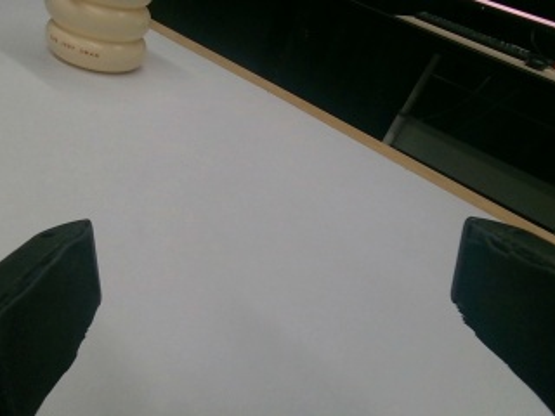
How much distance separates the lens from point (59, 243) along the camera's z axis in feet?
0.24

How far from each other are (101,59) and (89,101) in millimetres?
68

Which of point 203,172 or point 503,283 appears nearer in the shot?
point 503,283

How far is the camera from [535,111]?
1.56 metres

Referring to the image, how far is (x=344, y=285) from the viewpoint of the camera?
10.00 inches

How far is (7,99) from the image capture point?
0.934 feet

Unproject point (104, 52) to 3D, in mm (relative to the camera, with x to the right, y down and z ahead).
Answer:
(-174, -157, 364)

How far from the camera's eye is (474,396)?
0.22m

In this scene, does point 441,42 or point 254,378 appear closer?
point 254,378

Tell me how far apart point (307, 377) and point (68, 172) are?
0.650ft

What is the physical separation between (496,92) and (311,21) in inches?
31.55

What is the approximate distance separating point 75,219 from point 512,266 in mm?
215

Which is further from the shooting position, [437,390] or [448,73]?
[448,73]

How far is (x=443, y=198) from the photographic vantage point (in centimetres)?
41.7

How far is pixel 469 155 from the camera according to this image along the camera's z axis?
168.7 centimetres

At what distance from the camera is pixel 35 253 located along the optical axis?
69 mm

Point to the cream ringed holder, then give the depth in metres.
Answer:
[99,33], 0.352 metres

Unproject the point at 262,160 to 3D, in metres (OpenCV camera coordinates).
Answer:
(-0.014, -0.044, 0.348)
